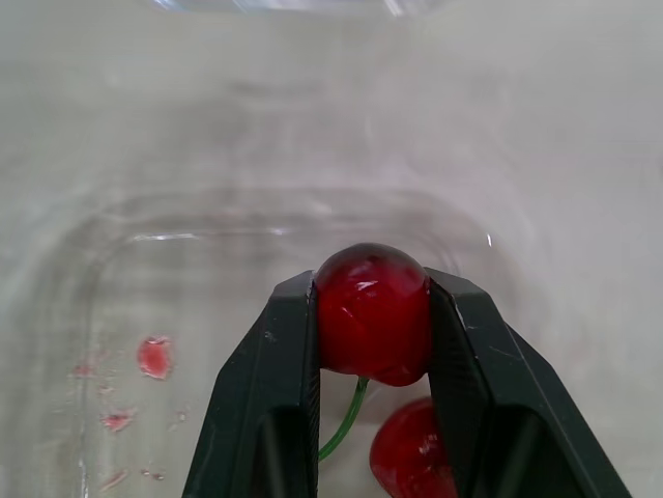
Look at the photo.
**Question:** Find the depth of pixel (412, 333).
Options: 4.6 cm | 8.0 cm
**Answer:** 8.0 cm

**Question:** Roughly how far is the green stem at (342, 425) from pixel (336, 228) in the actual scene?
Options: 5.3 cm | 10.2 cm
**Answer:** 5.3 cm

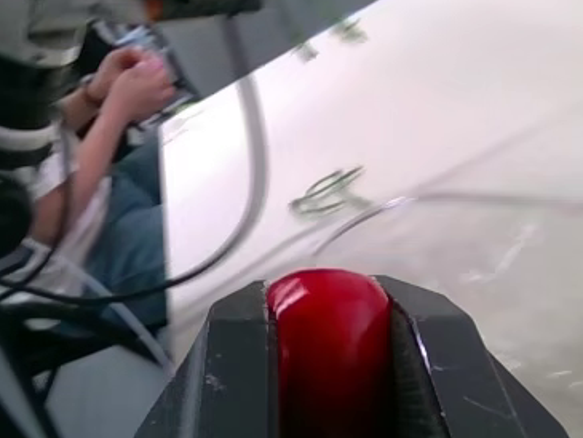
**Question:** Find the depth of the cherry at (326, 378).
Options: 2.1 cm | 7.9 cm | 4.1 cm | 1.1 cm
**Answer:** 7.9 cm

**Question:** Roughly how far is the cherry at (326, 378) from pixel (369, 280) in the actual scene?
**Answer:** 1.6 cm

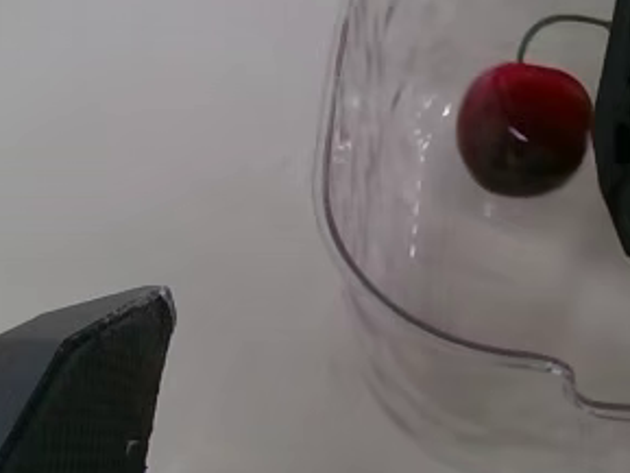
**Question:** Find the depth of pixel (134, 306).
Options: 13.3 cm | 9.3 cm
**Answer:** 9.3 cm

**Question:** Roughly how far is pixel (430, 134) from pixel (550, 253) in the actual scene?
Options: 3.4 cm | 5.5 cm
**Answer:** 5.5 cm

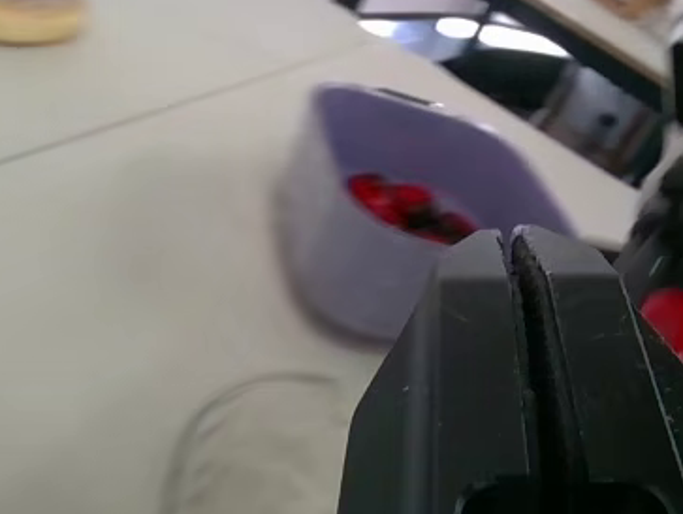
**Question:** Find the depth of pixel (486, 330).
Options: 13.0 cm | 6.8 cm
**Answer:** 6.8 cm

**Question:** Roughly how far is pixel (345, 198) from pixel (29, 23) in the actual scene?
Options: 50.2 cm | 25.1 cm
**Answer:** 25.1 cm

